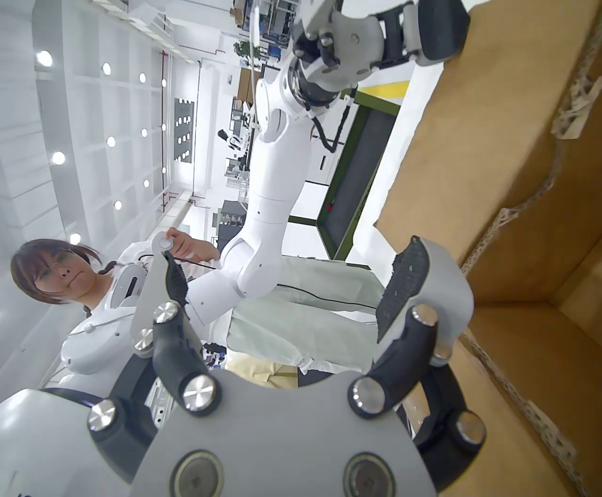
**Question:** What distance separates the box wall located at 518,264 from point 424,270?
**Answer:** Close to 15.4 centimetres.

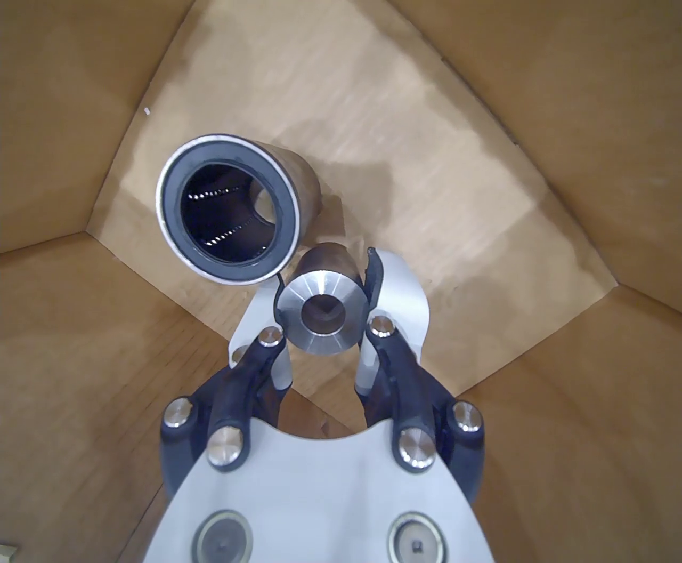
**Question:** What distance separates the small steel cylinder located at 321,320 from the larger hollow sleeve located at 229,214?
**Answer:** Close to 6.7 centimetres.

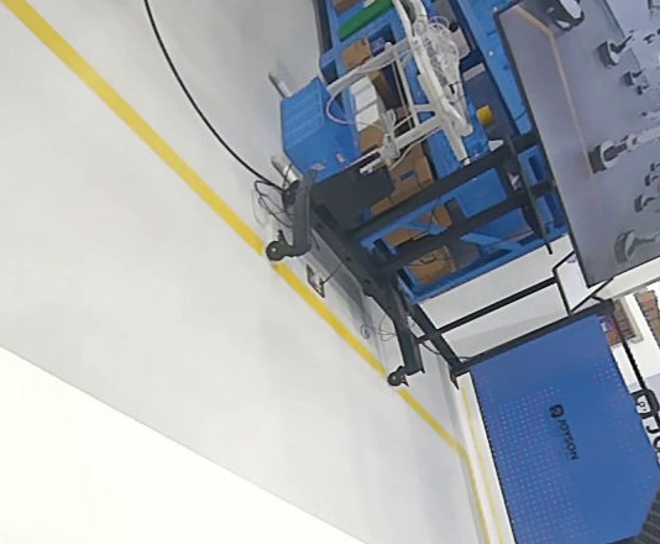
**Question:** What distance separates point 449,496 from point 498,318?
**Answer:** Close to 127.4 centimetres.

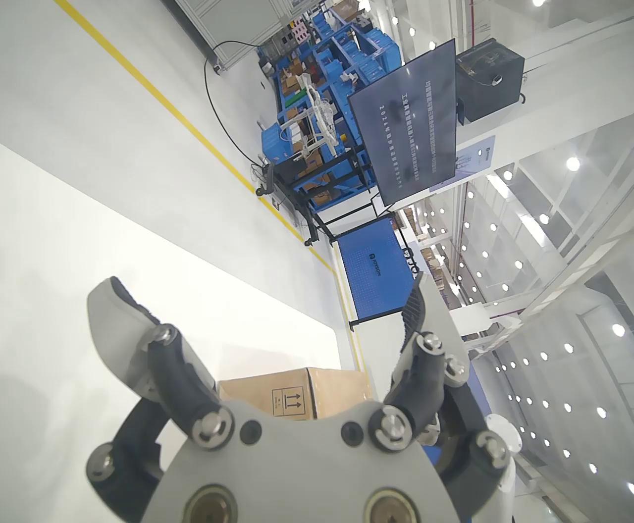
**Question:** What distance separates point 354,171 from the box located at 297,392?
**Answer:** Close to 258.1 centimetres.

